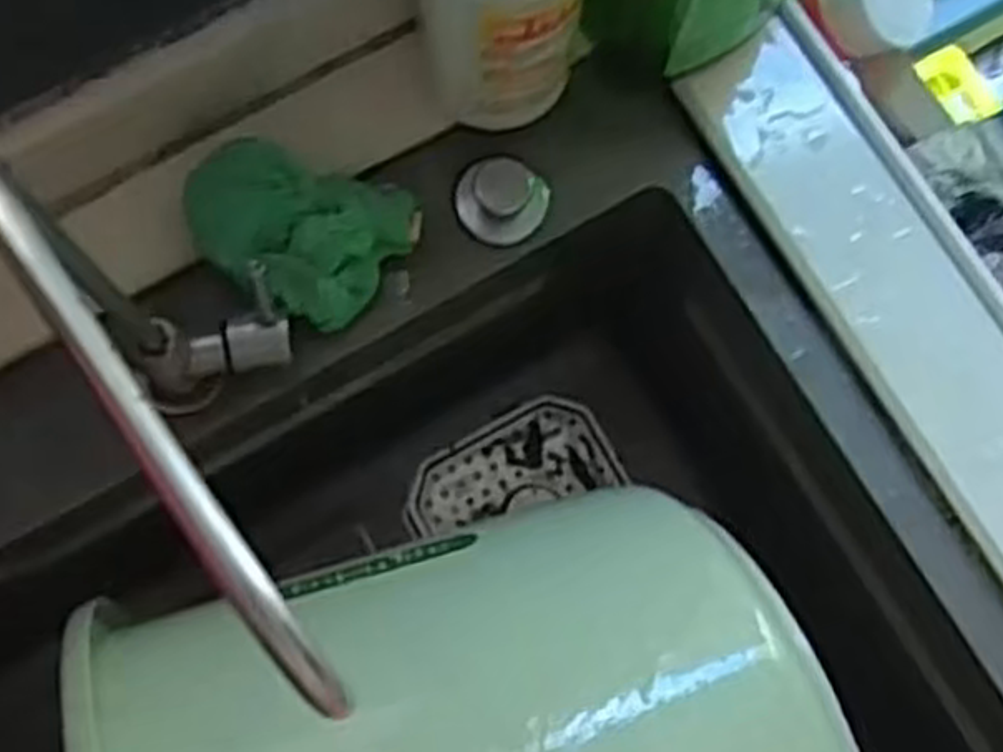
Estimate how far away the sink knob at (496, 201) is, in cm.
55.3
